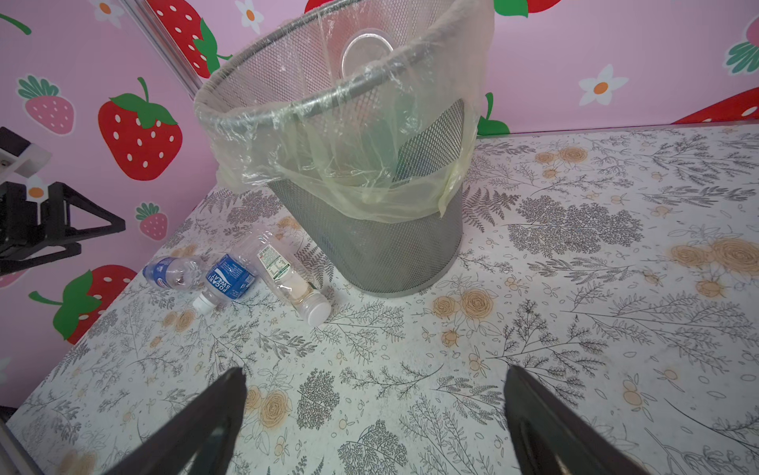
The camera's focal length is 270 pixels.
Q: From the camera's view, to which side is the gripper displaced from the white cap at (314, 310), right or left?
A: right
Q: From the camera's view, which way, right or left, would the white printed label at (275, 263) need to slide to meet the gripper?
A: right
